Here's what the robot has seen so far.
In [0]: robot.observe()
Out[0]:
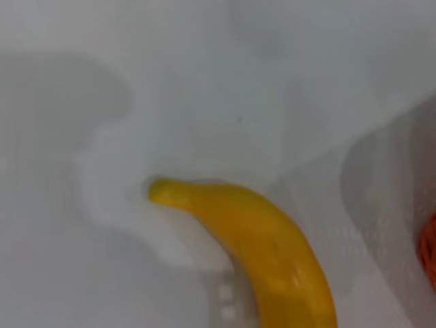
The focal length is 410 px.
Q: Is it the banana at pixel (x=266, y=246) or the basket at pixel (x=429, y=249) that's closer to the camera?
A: The banana.
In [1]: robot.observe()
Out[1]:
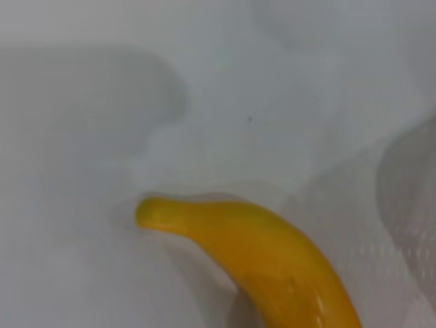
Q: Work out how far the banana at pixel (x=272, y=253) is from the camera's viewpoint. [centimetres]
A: 18.3 cm.
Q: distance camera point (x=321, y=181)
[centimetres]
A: 22.4 cm.
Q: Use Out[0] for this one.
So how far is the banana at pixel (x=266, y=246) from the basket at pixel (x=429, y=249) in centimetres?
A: 11.9 cm.
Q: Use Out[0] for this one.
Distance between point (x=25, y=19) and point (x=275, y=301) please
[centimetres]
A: 21.9 cm.
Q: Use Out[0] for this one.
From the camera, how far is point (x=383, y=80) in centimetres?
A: 28.5 cm.
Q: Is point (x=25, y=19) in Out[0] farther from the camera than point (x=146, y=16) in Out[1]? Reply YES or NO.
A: YES.
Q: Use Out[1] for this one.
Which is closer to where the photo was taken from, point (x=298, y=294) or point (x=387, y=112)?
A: Point (x=298, y=294).
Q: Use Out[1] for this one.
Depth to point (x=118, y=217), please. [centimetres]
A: 20.7 cm.
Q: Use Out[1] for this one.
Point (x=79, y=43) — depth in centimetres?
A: 21.2 cm.
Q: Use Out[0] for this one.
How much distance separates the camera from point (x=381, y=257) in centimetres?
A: 27.7 cm.
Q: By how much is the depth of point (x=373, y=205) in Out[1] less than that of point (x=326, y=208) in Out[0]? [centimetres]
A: 4.5 cm.
